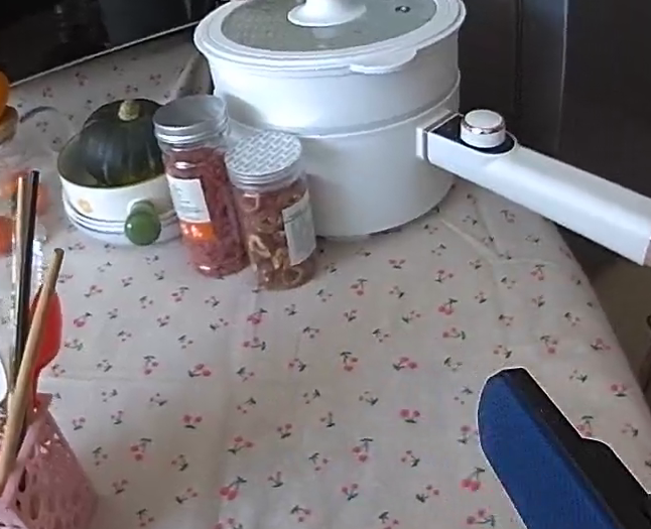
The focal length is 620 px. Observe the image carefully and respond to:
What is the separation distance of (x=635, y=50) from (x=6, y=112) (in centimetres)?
73.1

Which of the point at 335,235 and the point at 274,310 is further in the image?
the point at 335,235

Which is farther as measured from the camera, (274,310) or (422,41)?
(274,310)

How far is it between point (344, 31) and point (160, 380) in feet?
1.008

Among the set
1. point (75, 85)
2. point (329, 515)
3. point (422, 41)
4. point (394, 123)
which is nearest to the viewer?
point (329, 515)

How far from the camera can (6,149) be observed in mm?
537

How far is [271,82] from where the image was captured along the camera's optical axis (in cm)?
44.7

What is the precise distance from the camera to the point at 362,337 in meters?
0.468

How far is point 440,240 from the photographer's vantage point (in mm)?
543

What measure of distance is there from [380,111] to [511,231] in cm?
17.3

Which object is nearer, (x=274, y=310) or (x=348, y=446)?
(x=348, y=446)

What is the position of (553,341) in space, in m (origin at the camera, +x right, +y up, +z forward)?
(0.172, -0.059, 0.443)

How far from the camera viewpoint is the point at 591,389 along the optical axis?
404 millimetres

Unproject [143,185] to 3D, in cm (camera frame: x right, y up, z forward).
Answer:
(-15.6, 6.7, 51.5)

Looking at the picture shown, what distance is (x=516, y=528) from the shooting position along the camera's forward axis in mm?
336

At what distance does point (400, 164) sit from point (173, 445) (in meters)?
0.278

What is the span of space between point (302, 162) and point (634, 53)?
0.500m

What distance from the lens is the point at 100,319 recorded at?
1.632 ft

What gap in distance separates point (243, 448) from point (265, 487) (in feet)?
0.114

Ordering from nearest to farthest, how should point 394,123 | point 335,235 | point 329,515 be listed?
point 329,515
point 394,123
point 335,235

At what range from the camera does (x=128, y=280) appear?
535 millimetres

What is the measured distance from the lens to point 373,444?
39.7 centimetres

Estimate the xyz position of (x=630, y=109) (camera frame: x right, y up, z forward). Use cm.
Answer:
(40.9, 19.0, 73.2)
